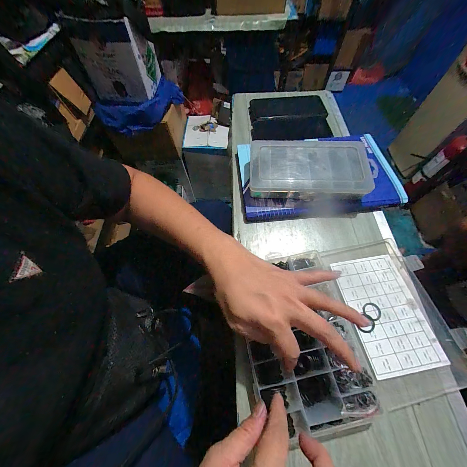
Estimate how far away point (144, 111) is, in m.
0.776
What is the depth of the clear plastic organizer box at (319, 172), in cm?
35.7
